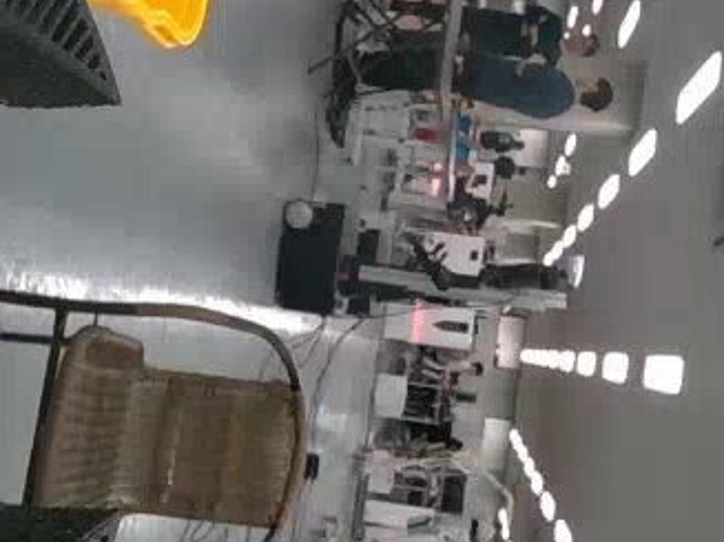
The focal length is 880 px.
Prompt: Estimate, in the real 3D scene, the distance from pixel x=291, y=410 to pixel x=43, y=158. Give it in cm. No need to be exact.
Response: 87 cm.

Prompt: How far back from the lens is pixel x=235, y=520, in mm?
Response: 1879 mm.

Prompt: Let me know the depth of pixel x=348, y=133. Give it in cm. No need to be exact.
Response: 611 cm.

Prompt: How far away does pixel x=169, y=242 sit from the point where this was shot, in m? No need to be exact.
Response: 3.07 m.

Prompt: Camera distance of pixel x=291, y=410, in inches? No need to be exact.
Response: 77 in.

